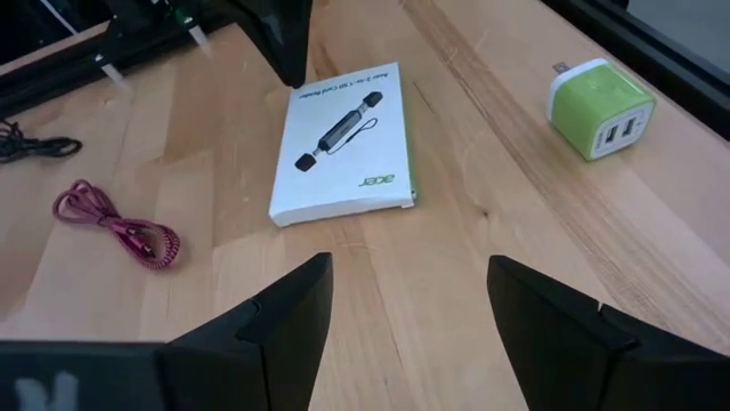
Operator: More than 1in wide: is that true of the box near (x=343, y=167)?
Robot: Yes.
